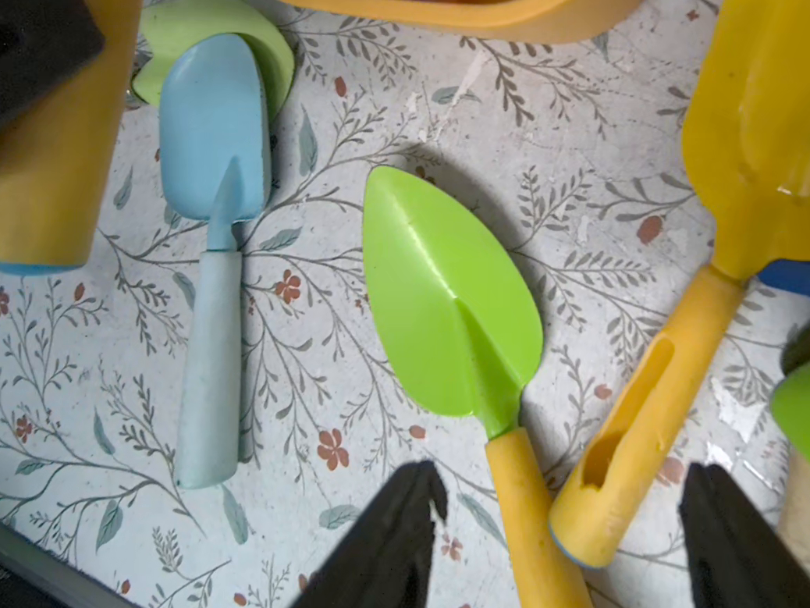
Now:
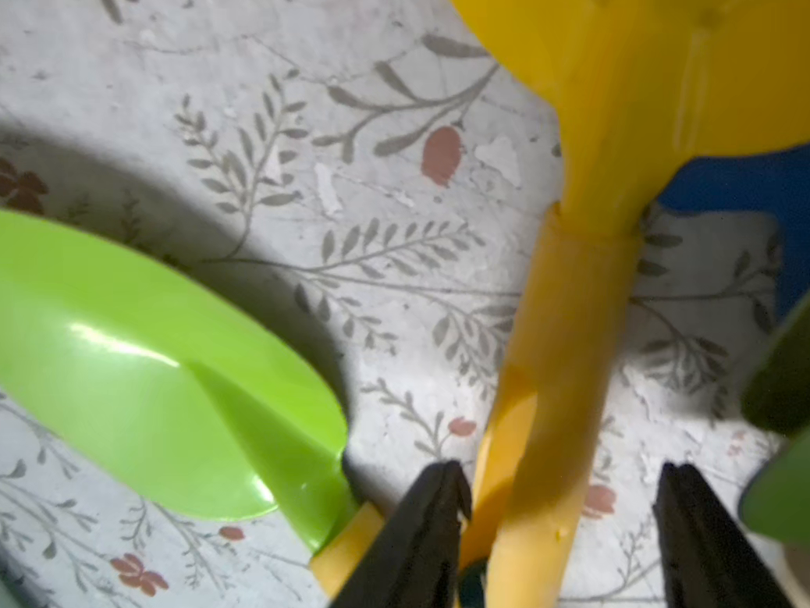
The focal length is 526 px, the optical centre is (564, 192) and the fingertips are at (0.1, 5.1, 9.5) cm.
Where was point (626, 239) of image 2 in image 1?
[738, 288]
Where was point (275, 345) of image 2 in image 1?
[527, 300]
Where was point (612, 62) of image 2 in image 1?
[752, 205]
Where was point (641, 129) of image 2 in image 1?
[756, 238]
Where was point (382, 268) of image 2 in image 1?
[595, 279]
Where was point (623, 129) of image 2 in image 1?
[750, 234]
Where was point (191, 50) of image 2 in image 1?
[546, 147]
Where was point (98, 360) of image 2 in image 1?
[418, 280]
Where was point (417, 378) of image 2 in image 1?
[587, 351]
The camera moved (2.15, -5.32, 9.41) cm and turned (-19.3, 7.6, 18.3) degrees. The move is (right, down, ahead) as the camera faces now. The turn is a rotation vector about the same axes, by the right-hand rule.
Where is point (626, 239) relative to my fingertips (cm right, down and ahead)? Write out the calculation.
In image 1: (738, 288)
Lens distortion: small
Without the rotation = (738, 288) rotated by (19.3, -7.6, -18.3) degrees = (658, 64)
Shift in y = 64 - 239 = -175 px
Pixels from centre = 64 - 192 = -128 px
Depth = (focal length * move down - pixels from centre * move ahead) / shift = (526 * (-5.32) - (-128) * 9.41) / (-175) = (-2798.32 - (-1204.48)) / (-175) = -1593.84 / (-175) = 9.1 cm
Right of the camera = (x - centre x) * depth / focal length = (626 - 564) * 9.1 / 526 = 1.1 cm
Down from the camera = (y - centre y) * depth / focal length = (239 - 192) * 9.1 / 526 = 0.8 cm
From the fingertips = (right, down, depth) - fingertips = (1.1, 0.8, 9.1) - (0.1, 5.1, 9.5) = (1.0, -4.3, -0.4) cm
Would the fingertips close on that exact spot? no
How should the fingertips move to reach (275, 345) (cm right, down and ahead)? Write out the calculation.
In image 1: (527, 300)
Lens distortion: small
Without the rotation = (527, 300) rotated by (19.3, -7.6, -18.3) degrees = (465, 141)
Shift in y = 141 - 345 = -204 px
Pixels from centre = 141 - 192 = -51 px
Depth = (focal length * move down - pixels from centre * move ahead) / shift = (526 * (-5.32) - (-51) * 9.41) / (-204) = (-2798.32 - (-479.91)) / (-204) = -2318.41 / (-204) = 11.4 cm
Right of the camera: about -6.2 cm
Down from the camera: about 3.1 cm
From the fingertips = (right, down, depth) - fingertips = (-6.2, 3.1, 11.4) - (0.1, 5.1, 9.5) = (-6.3, -2.0, 1.9) cm
Would the fingertips close on that exact spot? no
